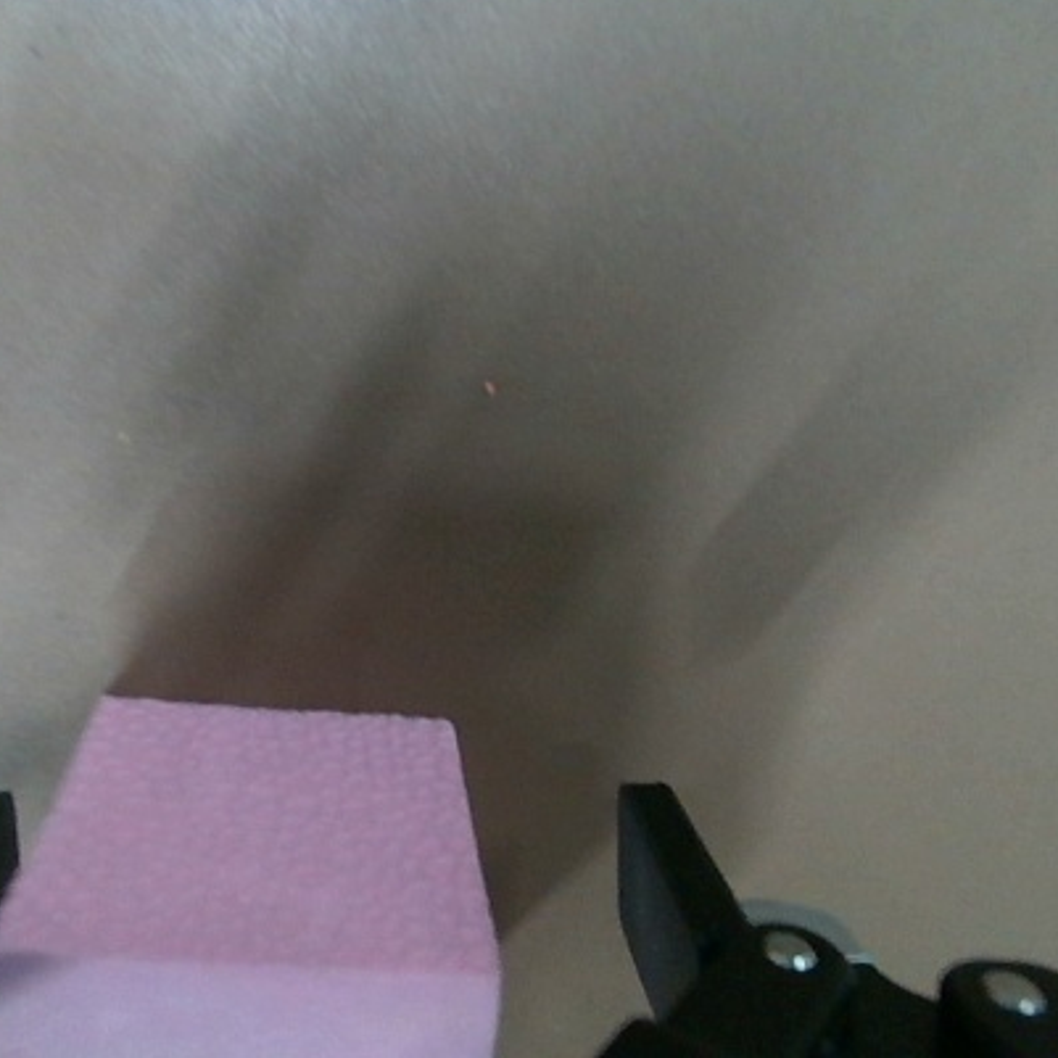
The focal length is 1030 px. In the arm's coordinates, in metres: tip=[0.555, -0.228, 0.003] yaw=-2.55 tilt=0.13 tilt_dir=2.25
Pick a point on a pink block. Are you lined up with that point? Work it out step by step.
Pink block: at (254, 858)
Going straight down, the gripper lands at: (321, 800)
Offset right in the image ≈ -0.007 m
Offset up in the image ≈ 0.013 m (measured in the arm's xy plane; from this camera angle, the point appears below the landing spot)
Image right, in the arm's axes = (cos(yaw), sin(yaw)) = (cos(-2.55), sin(-2.55)) = (-0.830, -0.558)
Image up, in the arm's axes = (-sin(yaw), cos(yaw)) = (0.558, -0.830)
Move = offset right × image right + offset up × image up = -0.007 × (-0.830, -0.558) + 0.013 × (0.558, -0.830) = (0.013, -0.007) m
New position = tip + move = (0.555, -0.228) + (0.013, -0.007) = (0.568, -0.235) m
Distance to move = √(0.013² + (-0.007)²) = 0.015 m
Lined up (within 0.02 m)? 0.015 < 0.02, so yes
